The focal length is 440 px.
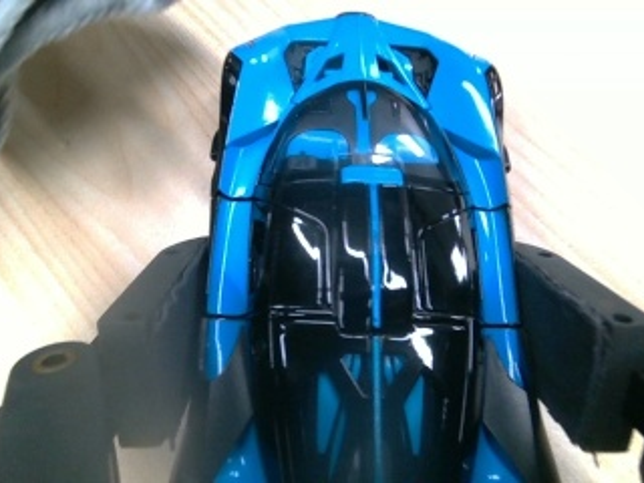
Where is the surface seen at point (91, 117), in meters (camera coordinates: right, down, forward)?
(-0.069, -0.037, 0.130)

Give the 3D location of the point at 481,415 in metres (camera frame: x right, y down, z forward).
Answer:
(0.023, 0.025, 0.063)

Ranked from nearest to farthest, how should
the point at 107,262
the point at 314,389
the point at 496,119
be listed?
the point at 314,389, the point at 496,119, the point at 107,262

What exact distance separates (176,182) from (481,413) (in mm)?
96

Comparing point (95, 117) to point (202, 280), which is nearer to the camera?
point (202, 280)

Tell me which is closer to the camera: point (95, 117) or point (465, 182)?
point (465, 182)

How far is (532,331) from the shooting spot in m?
0.078

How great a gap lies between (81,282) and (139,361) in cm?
6.3

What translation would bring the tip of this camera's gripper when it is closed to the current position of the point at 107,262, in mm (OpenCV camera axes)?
(-63, -1, 1)

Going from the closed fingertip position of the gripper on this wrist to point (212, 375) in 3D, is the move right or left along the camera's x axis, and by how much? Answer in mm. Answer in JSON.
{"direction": "left", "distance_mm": 23}

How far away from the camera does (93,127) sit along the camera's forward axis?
12.8 cm

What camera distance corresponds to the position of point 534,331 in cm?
7.7

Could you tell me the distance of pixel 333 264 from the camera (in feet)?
0.217

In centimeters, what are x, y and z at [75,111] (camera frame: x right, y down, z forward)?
(-7.5, -3.9, 13.1)

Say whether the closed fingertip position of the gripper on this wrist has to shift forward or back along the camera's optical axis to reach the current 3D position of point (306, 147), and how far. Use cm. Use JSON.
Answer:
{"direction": "back", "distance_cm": 3.0}

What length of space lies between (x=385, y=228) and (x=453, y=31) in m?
0.104

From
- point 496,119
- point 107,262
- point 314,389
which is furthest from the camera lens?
point 107,262

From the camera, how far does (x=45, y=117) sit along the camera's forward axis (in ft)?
0.426

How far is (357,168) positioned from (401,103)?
24 mm

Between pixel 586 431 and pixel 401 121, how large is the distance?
0.060m

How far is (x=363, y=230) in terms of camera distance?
0.219 feet

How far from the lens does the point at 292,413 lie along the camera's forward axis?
0.062 meters

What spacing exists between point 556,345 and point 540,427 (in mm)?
14

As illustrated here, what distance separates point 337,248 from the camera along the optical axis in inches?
2.64

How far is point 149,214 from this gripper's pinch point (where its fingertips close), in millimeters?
55

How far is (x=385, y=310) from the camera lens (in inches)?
2.46
